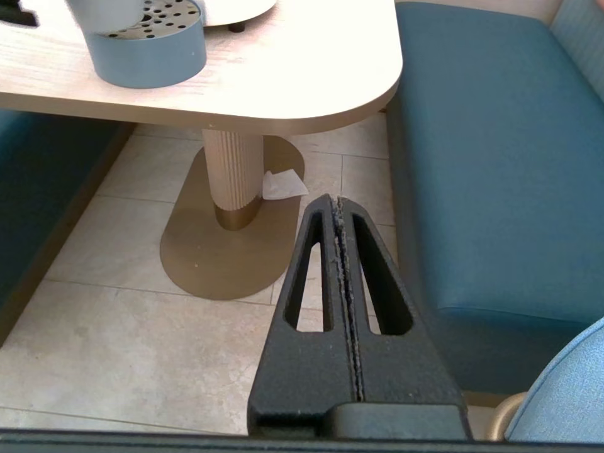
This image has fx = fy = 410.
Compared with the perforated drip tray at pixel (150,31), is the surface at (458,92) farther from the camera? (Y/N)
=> Y
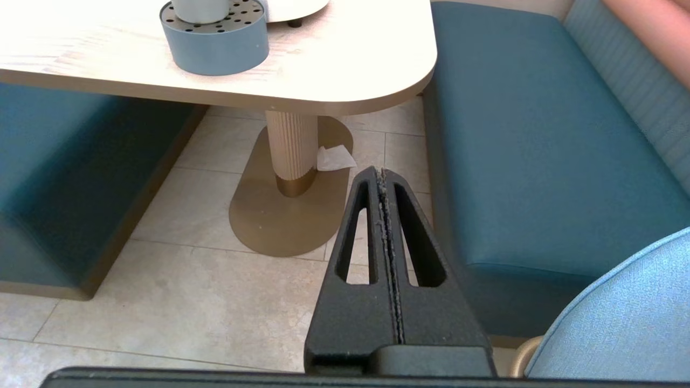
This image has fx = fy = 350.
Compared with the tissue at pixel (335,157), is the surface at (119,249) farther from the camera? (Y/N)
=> N
